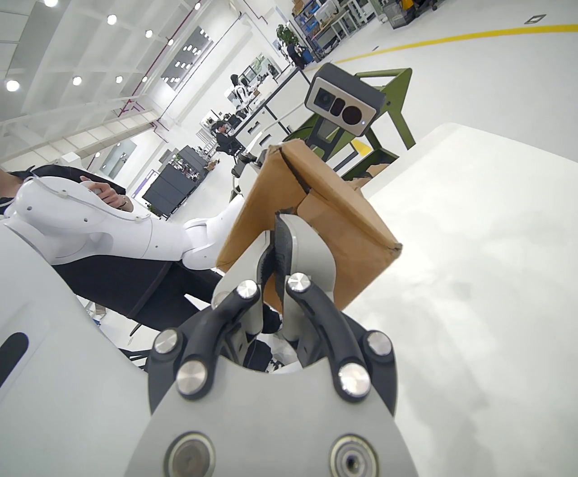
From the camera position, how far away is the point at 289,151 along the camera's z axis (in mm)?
108

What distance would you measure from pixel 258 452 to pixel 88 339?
0.32 m

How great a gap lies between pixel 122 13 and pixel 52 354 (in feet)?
20.95

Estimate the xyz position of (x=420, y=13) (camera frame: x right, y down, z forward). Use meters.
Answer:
(2.290, -3.508, 3.152)

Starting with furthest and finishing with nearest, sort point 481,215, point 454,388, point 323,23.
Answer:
point 323,23
point 481,215
point 454,388

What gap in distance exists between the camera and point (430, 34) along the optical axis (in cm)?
250.9

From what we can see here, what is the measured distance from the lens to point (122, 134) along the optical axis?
5160 millimetres

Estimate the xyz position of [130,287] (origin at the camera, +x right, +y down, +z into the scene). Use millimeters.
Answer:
(-506, 198, 718)

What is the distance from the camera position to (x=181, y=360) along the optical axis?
63mm

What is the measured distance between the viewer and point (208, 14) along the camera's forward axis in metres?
5.35

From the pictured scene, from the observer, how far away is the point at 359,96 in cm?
18.2

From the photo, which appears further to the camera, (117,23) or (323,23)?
(323,23)

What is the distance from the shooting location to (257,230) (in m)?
0.13

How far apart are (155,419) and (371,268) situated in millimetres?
108

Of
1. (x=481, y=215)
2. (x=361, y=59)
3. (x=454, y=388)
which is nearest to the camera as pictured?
(x=454, y=388)

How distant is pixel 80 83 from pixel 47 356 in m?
6.30

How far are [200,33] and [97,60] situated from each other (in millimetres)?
2754

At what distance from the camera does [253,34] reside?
5.56 meters

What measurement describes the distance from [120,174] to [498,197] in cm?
699.8

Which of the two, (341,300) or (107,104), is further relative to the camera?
(107,104)

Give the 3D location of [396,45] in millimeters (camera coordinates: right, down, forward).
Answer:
(1732, -2735, 3004)

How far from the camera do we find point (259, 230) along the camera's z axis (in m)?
0.13

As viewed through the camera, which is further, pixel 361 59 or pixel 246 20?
pixel 246 20
